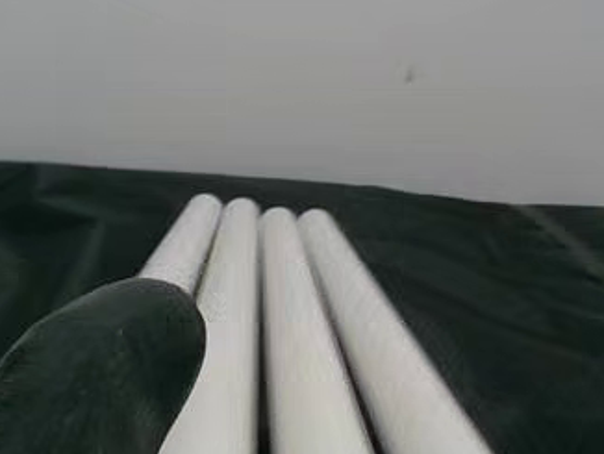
spatial distance point (419, 73) to point (112, 295) (inches)	22.3
measured distance point (75, 176) to point (549, 375) (inches)	15.5
depth at point (125, 323) (inches)	3.2
3D dist point (354, 182) to point (125, 323) (inches)	22.7
point (549, 375) distance from lens (inches)	15.4
point (75, 176) range from camera (inches)	23.8
point (354, 182) depth (inches)	25.7
point (419, 73)-point (112, 295) closer to camera	point (112, 295)
